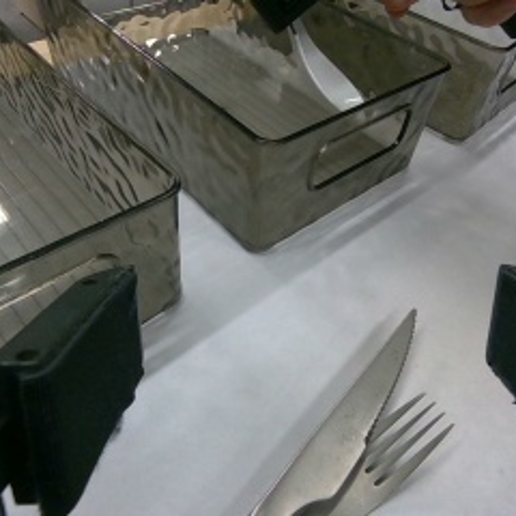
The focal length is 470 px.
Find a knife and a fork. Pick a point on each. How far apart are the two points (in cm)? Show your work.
Knife: pixel (312, 478), depth ≈ 18.4 cm
Fork: pixel (379, 474), depth ≈ 19.3 cm
Offset in the image plane ≈ 2.8 cm
Depth offset = 19.3 − 18.4 = 0.9 cm
Total distance = √(offset in the image plane² + depth offset²) = √(2.8² + 0.9²) = 2.9 cm
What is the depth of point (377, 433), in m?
0.201
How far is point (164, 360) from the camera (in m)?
0.217
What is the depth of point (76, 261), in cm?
16.7
